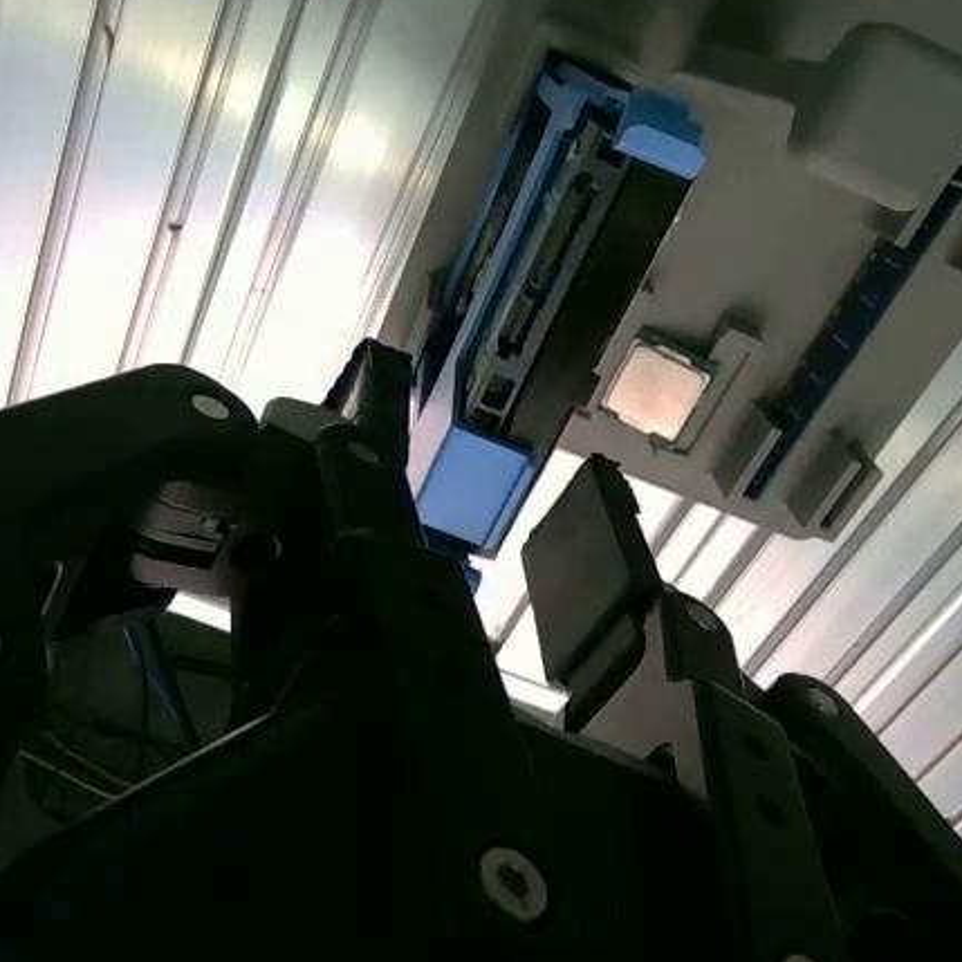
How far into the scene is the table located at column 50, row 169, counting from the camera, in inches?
Depth: 13.0in.
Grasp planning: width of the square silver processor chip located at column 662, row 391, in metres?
Maybe 0.031m.
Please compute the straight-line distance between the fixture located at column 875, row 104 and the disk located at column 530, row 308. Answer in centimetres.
Straight line: 7.9cm.
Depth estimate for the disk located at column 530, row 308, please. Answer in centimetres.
It's about 18.8cm away.
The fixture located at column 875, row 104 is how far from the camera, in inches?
That's 6.9in.
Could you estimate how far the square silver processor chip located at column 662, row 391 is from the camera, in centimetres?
34.4cm or so.
